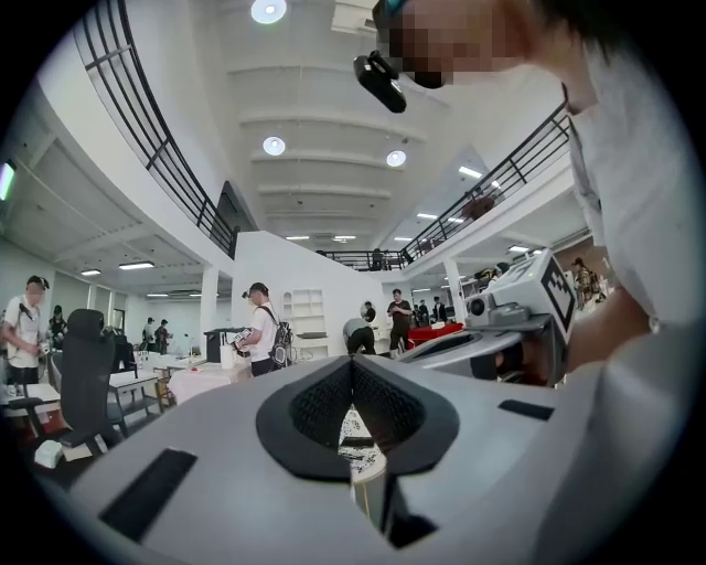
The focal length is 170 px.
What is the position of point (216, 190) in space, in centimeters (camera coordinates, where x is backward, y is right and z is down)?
(-306.5, -326.2, -216.6)

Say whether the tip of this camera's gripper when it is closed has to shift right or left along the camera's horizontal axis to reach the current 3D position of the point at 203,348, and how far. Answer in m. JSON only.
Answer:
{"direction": "left", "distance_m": 2.669}

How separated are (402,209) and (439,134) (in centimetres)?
308.2

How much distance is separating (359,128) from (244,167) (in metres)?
3.599

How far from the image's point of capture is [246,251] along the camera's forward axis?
3.940m

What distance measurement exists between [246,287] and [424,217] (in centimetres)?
724.3

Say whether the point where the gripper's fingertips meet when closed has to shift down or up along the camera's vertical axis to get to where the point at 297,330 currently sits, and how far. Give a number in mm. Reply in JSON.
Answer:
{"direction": "down", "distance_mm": 1129}

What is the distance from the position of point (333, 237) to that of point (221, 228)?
523.7 cm

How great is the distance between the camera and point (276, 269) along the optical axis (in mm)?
3994

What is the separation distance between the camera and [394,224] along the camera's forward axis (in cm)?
691.7

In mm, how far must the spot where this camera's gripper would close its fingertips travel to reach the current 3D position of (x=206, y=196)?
4243

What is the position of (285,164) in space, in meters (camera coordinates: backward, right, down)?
(-4.626, -2.202, -3.795)

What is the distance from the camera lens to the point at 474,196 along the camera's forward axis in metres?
3.584

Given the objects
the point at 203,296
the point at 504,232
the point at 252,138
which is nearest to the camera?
the point at 203,296

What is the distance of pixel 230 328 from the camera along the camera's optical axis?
2.350m

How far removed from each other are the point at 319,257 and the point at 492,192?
196.31 inches

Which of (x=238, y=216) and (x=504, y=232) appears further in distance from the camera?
(x=238, y=216)

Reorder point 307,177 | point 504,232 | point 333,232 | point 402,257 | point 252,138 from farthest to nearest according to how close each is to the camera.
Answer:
point 333,232 > point 402,257 > point 307,177 > point 252,138 > point 504,232

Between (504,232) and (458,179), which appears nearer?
(504,232)

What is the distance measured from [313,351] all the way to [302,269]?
2.025m

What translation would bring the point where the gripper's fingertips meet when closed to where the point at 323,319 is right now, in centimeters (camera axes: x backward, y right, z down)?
(-381.1, -69.2, 90.2)

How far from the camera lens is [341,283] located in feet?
14.169

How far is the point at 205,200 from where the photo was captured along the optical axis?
8.354ft

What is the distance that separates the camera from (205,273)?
2.753m

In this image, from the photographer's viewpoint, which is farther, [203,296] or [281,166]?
[281,166]

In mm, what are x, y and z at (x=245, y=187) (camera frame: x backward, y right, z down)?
(-4358, -3389, -2962)

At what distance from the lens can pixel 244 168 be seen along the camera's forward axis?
3977 millimetres
